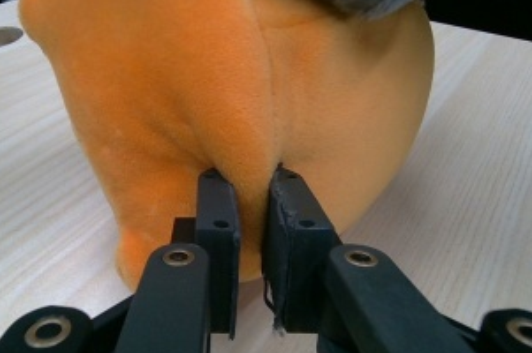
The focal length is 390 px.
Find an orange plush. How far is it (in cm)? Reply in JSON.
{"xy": [228, 83], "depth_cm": 9.6}
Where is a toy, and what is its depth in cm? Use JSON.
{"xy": [255, 184], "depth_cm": 9.1}
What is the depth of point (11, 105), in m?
0.24
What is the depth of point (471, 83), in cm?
24.7
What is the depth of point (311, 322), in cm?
8.0
